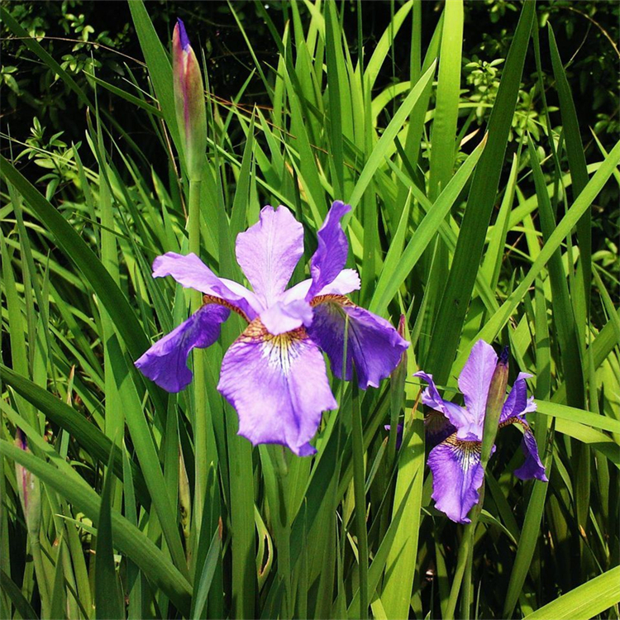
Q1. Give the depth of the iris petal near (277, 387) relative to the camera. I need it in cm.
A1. 29.4 cm

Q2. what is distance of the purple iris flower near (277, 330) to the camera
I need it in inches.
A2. 11.6 in

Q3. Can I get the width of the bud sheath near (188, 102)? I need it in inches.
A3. 0.4 in

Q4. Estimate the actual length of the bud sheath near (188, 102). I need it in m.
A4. 0.053 m

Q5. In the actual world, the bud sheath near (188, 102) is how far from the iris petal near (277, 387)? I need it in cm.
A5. 10.2 cm

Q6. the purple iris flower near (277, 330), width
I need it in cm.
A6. 8.3 cm

